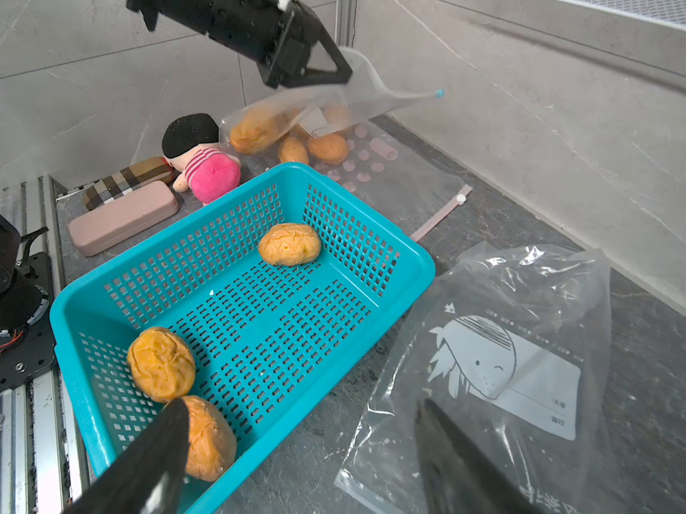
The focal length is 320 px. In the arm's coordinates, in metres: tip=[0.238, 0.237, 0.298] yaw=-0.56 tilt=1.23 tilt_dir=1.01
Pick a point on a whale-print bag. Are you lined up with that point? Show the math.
Whale-print bag: pixel (503, 342)
Spot straight below the gripper: (305, 511)
Gap right in the picture ~ 0.211 m
Gap up in the picture ~ 0.126 m
Picture right, in the arm's axes = (cos(yaw), sin(yaw)) = (cos(-0.56), sin(-0.56)) = (0.847, -0.531)
Picture up, in the arm's axes = (-sin(yaw), cos(yaw)) = (0.531, 0.847)
Move = gap right * picture right + gap up * picture up = 0.211 * (0.847, -0.531) + 0.126 * (0.531, 0.847) = (0.246, -0.005) m
Goal = tip + move = (0.238, 0.237) + (0.246, -0.005) = (0.484, 0.232) m
Length of the move = sqrt(0.246**2 + (-0.005)**2) = 0.246 m
Lined up (within 0.02 m)? 0.246 >= 0.02, so no
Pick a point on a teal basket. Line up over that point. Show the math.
Teal basket: pixel (277, 328)
Spot straight below the gripper: (305, 511)
Gap right in the picture ~ -0.039 m
Gap up in the picture ~ 0.174 m
Picture right, in the arm's axes = (cos(yaw), sin(yaw)) = (cos(-0.56), sin(-0.56)) = (0.847, -0.531)
Picture up, in the arm's axes = (-sin(yaw), cos(yaw)) = (0.531, 0.847)
Move = gap right * picture right + gap up * picture up = -0.039 * (0.847, -0.531) + 0.174 * (0.531, 0.847) = (0.059, 0.168) m
Goal = tip + move = (0.238, 0.237) + (0.059, 0.168) = (0.297, 0.405) m
Length of the move = sqrt(0.059**2 + 0.168**2) = 0.178 m
Lined up before the move (within 0.02 m)? 0.178 >= 0.02, so no
